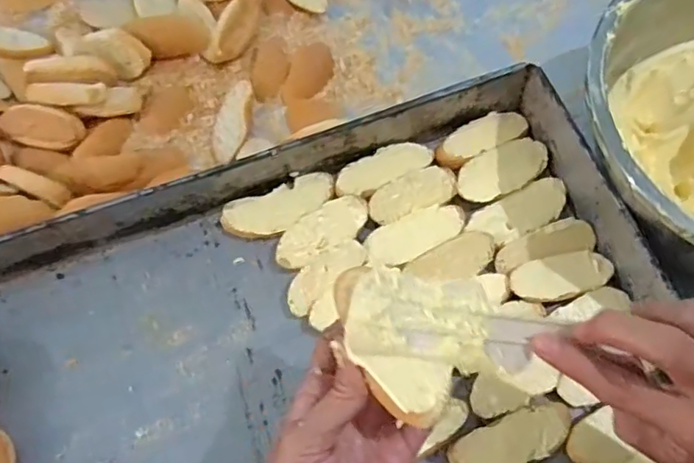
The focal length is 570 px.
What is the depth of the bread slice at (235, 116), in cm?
55.4
